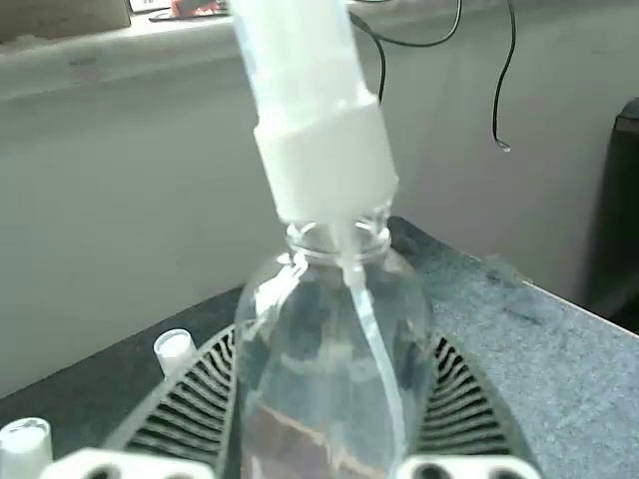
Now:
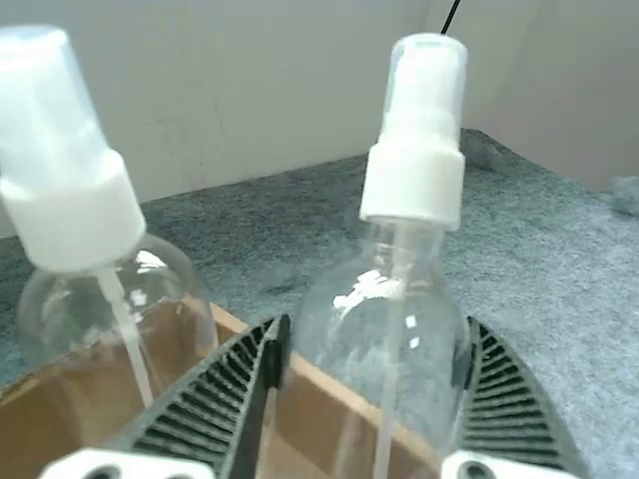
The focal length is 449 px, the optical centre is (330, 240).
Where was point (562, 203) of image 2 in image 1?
[455, 275]
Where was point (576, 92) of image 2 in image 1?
[473, 171]
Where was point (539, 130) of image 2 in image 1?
[450, 202]
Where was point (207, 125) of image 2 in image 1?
[209, 257]
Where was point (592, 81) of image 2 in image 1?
[484, 161]
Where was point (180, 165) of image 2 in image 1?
[193, 286]
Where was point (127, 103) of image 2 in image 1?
[156, 257]
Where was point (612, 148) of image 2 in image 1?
[515, 199]
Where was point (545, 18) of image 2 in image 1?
[436, 133]
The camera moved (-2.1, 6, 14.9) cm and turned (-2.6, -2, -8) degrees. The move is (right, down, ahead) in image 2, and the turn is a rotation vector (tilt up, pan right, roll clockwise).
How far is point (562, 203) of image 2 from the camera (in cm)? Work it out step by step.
Match in image 1: (455, 275)
Lens distortion: small
Without the rotation = (455, 275) rotated by (2.6, 2, 8) degrees = (467, 273)
Parallax in x = 467 - 562 = -95 px
Pixels from centre = 467 - 330 = 137 px
Depth = (focal length * move right - pixels from centre * move ahead) / parallax = (449 * (-2.1) - 137 * 14.9) / (-95) = (-942.9 - 2041.3) / (-95) = -2984.2 / (-95) = 31.4 cm
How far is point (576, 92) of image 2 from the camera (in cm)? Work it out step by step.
Match in image 1: (473, 171)
Lens distortion: small
Without the rotation = (473, 171) rotated by (2.6, 2, 8) degrees = (501, 171)
Parallax in y = 171 - 92 = 79 px
Pixels from centre = 171 - 240 = -69 px
Depth = (focal length * move down - pixels from centre * move ahead) / parallax = (449 * 6 - (-69) * 14.9) / 79 = (2694 - (-1028.1)) / 79 = 3722.1 / 79 = 47.1 cm
